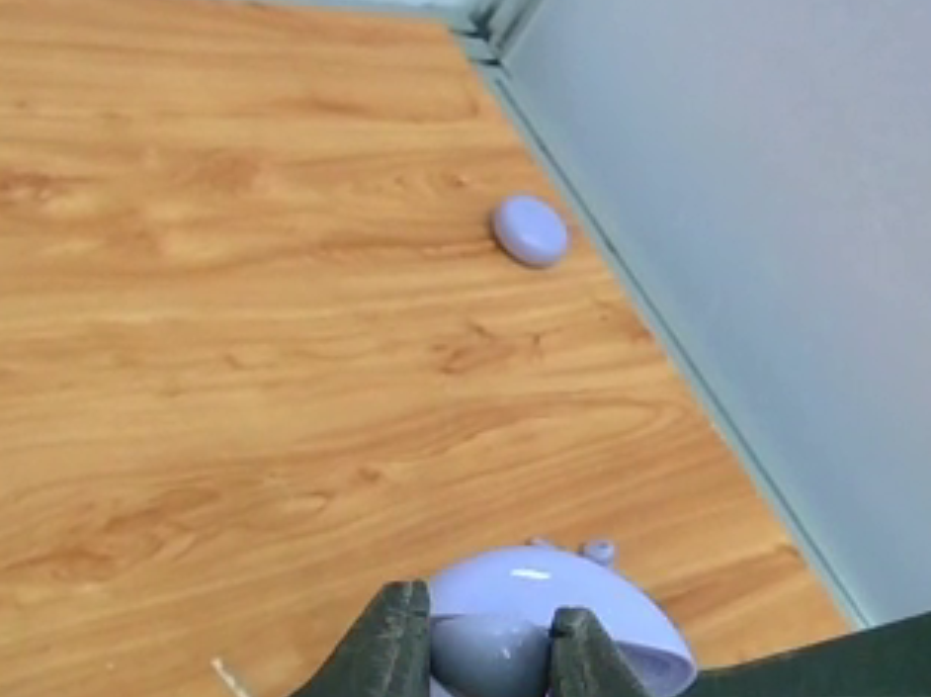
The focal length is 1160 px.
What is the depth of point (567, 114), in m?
0.883
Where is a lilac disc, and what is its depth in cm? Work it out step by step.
Pixel: (526, 223)
Edges: (502, 203), (559, 259)
Span in the image = √((559 − 502)² + (259 − 203)²) = 80 px
True span ≈ 4.9 cm
Distance = focal length × true span / span in the image = 1160 × 4.9 / 80 = 71.0 cm
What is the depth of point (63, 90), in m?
0.585
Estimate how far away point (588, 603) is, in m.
0.163
